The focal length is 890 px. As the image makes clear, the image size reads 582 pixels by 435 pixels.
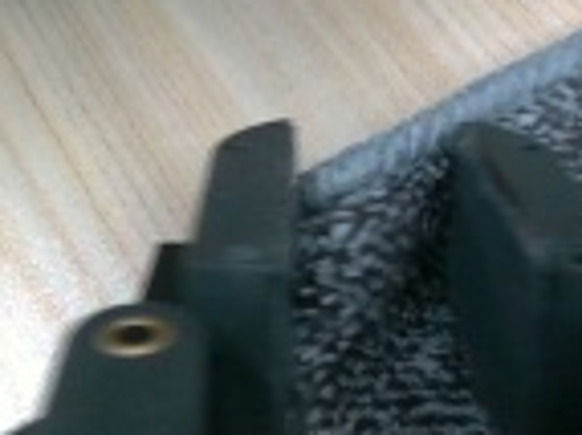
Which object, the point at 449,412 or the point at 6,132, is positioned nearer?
the point at 449,412

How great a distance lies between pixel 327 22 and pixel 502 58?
0.026m

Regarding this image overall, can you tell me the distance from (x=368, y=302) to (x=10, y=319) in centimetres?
4.8

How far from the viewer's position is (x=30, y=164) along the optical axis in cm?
12.1

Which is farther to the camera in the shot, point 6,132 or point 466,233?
point 6,132

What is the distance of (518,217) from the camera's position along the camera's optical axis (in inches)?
3.08

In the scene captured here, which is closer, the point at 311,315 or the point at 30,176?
the point at 311,315

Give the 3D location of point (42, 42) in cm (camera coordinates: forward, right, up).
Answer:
(12.7, -3.6, 2.6)

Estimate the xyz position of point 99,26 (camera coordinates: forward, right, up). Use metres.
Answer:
(0.128, -0.028, 0.028)

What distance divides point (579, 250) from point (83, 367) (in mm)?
40

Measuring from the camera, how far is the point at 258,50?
0.126 metres

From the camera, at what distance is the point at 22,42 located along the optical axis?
0.128 meters

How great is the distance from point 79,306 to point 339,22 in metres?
0.054

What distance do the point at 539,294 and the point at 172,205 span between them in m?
0.059

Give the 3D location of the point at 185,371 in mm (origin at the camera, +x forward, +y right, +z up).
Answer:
(65, -8, -11)

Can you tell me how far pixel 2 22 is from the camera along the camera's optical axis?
0.423ft

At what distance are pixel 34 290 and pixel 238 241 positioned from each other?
0.050 meters

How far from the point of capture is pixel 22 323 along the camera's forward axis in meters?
0.113

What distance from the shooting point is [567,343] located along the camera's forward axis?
72mm

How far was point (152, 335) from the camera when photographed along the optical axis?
0.069 metres

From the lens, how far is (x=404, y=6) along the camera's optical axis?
0.128 metres
